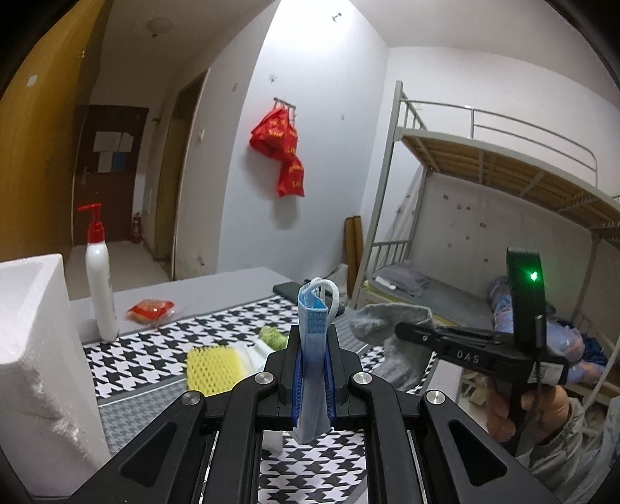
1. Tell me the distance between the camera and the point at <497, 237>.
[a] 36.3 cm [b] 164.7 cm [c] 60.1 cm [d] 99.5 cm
b
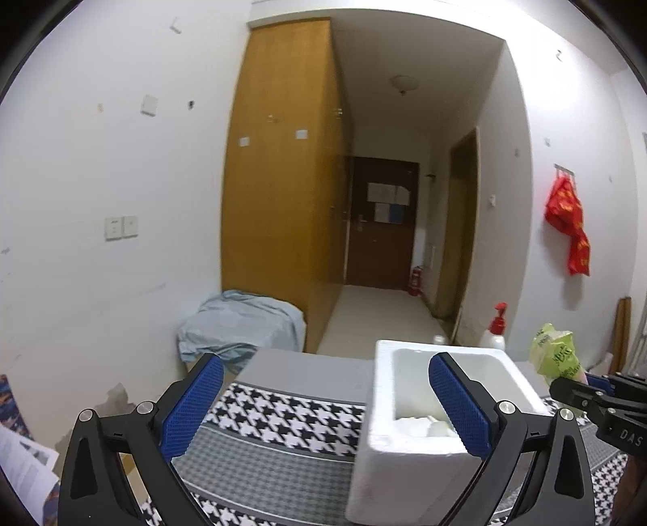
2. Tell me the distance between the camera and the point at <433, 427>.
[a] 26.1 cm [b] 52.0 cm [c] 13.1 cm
a
